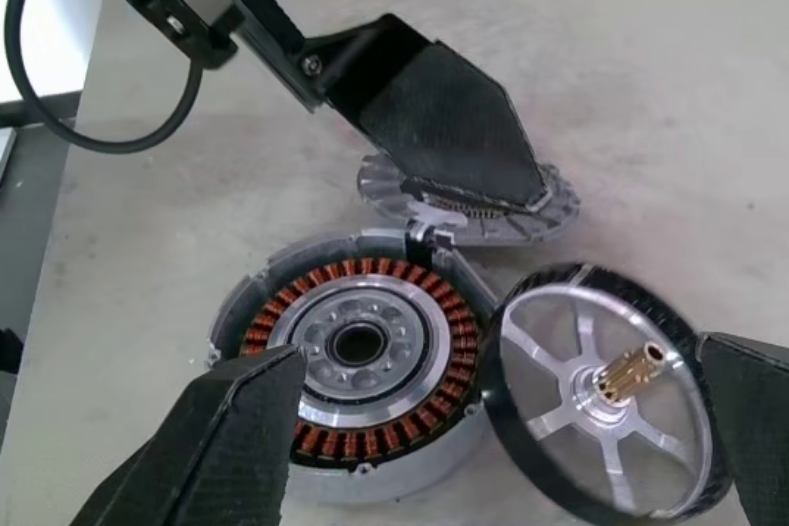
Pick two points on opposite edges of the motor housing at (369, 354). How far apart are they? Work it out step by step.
True size ≈ 10.0 cm
Endpoints: (291, 246), (453, 470)
Apparent size = sqrt((453 - 291)^2 + (470 - 246)^2) = 276 px
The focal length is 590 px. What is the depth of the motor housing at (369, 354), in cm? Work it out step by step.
Depth = focal length * true size / apparent size = 590 * 10.0 / 276 = 21.4 cm
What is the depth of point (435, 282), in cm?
20.8
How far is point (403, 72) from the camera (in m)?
0.150
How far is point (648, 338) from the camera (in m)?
0.190
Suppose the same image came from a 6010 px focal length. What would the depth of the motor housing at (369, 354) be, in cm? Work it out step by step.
Depth = focal length * true size / apparent size = 6010 * 10.0 / 276 = 217.8 cm
